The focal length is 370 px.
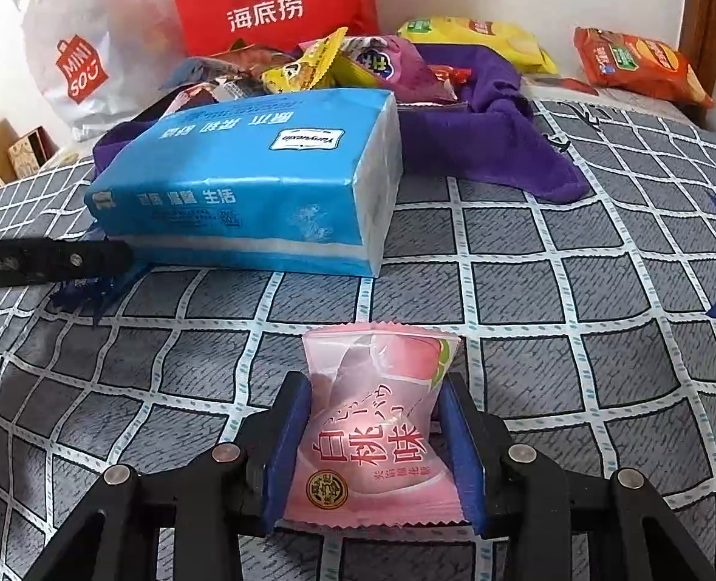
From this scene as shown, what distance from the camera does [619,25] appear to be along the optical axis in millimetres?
324

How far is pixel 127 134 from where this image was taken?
0.28m

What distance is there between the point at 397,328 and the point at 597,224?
0.415 feet

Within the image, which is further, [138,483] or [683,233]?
[683,233]

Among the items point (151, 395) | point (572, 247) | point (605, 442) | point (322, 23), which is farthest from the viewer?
point (322, 23)

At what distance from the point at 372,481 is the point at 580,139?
0.830 feet

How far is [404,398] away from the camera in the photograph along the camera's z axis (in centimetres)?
10.2

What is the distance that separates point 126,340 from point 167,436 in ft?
0.21

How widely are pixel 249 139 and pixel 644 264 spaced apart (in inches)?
7.44

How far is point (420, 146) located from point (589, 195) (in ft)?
0.33

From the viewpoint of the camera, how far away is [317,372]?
0.371 ft

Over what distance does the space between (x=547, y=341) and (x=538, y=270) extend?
0.121 feet

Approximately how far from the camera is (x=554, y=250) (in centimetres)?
15.7

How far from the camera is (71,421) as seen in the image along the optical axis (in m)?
0.12

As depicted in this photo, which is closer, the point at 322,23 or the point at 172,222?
the point at 172,222

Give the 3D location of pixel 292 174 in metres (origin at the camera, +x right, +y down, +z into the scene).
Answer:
(-0.023, -0.041, 0.126)

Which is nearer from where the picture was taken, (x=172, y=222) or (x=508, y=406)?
(x=508, y=406)

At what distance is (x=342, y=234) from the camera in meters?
0.14

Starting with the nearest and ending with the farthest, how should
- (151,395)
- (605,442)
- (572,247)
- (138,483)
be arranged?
1. (138,483)
2. (605,442)
3. (151,395)
4. (572,247)

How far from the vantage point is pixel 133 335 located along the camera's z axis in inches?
6.20

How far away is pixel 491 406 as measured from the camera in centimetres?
11.6

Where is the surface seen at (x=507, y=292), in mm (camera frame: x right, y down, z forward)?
(62, 1, 146)

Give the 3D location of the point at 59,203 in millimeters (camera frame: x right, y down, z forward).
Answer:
(-294, -84, 274)
